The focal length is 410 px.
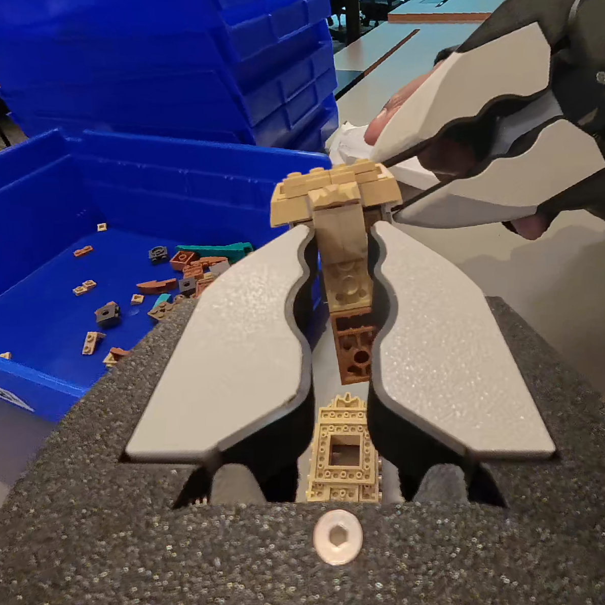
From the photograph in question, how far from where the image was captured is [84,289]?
37.1 cm

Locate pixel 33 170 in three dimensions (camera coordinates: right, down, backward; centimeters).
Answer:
(-24.1, -12.5, -38.6)

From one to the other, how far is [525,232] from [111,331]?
0.297m

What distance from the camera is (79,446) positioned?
0.232 ft

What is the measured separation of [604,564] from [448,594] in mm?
22

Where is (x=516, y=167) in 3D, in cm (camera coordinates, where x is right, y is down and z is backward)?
(8.3, -5.3, -14.5)

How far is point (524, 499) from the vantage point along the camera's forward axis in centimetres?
5.8

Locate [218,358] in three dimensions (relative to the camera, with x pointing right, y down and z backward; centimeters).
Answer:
(-1.6, 1.0, -8.3)

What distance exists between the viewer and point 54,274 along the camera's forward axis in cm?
39.8

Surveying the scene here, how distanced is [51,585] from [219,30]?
0.331m

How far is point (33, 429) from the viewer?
28.4 cm

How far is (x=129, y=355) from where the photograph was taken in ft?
0.279

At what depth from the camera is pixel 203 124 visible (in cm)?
35.1

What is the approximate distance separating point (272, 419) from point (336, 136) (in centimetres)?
46.7

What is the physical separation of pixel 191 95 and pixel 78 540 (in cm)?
35.0

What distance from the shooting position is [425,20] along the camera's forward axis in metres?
1.423

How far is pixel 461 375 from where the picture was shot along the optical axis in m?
0.075
